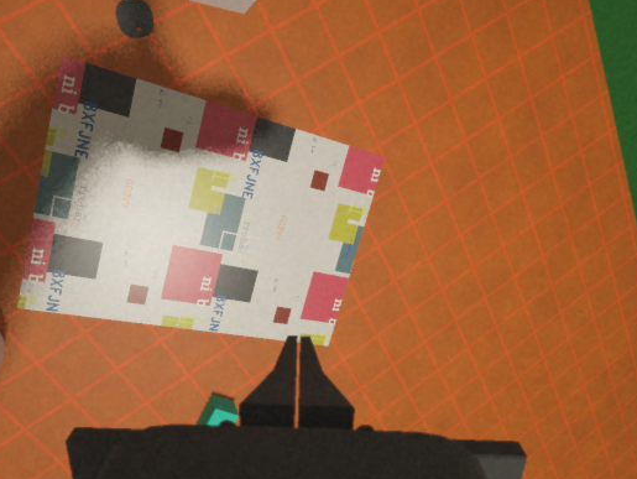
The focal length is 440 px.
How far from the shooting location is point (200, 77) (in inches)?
14.73

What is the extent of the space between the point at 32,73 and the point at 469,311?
502mm

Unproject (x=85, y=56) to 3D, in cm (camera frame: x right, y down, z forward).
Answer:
(-18.3, -14.3, 34.0)

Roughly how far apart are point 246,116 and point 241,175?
0.170ft

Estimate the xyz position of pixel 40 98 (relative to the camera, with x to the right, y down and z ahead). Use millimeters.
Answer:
(-216, -109, 335)

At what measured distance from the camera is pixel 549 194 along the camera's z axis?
0.546 meters

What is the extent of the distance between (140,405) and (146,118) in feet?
0.886

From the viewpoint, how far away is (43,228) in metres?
0.356

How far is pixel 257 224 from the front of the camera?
0.422m

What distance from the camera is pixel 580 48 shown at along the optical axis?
1.680 ft

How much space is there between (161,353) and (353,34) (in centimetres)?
35.1

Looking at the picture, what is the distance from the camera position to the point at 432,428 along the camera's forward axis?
1.861ft

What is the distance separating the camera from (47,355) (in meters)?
0.379

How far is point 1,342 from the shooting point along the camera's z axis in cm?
35.7
